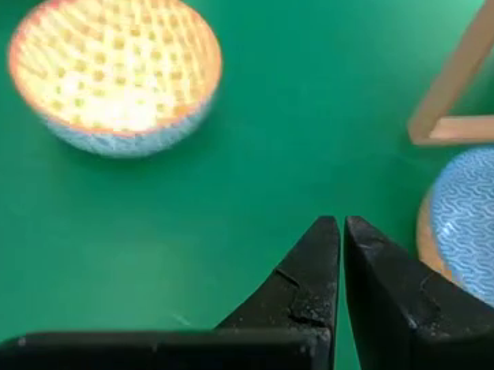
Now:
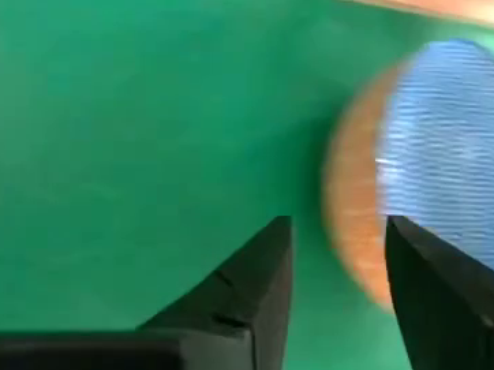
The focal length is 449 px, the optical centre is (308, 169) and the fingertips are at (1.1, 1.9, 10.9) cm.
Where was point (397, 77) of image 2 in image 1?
[440, 178]
